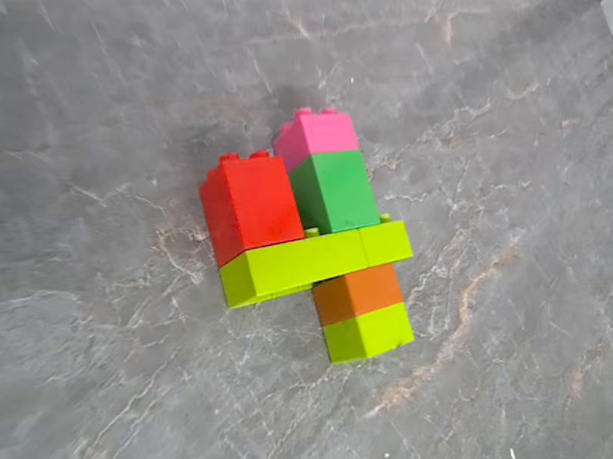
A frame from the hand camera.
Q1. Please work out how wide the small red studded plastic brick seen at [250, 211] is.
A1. I'd estimate 4.2 centimetres.

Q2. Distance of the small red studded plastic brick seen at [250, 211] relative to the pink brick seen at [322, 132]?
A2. It comes to 6.1 centimetres.

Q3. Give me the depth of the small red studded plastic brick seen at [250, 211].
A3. 22.7 centimetres, roughly.

